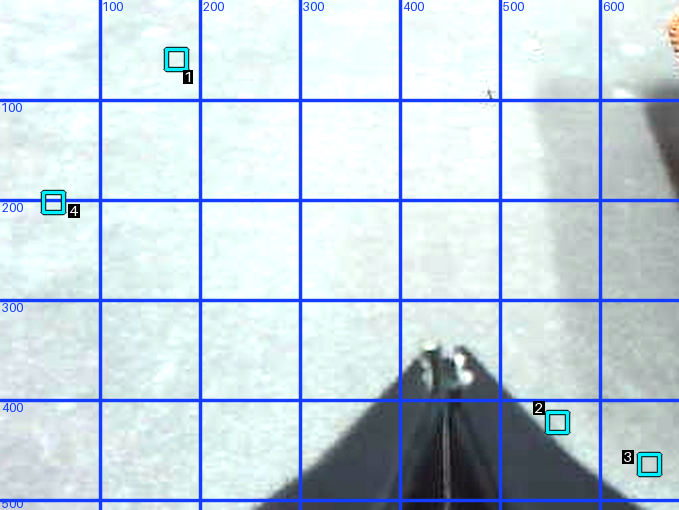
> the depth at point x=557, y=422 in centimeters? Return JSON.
{"answer_cm": 30.1}
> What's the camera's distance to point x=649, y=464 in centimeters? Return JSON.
{"answer_cm": 28.5}
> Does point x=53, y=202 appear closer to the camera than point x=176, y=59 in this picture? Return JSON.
{"answer": true}
